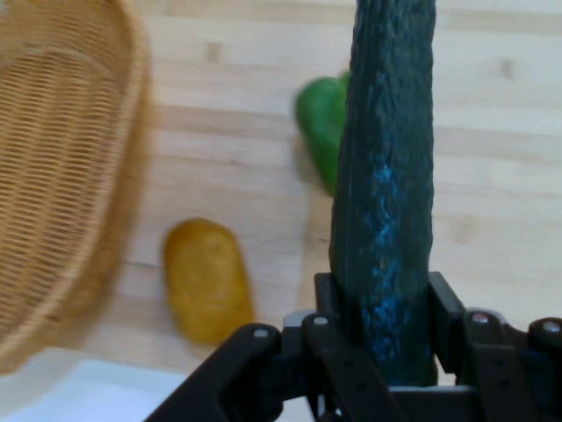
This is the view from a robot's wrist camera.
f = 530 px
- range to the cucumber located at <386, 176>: 158 mm
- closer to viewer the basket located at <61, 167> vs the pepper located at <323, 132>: the pepper
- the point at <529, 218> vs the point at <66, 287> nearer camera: the point at <66, 287>
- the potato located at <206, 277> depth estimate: 342 mm
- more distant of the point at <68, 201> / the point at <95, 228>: the point at <68, 201>
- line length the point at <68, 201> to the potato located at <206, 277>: 158 mm
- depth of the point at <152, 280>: 401 mm
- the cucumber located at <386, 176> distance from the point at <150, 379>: 282 mm
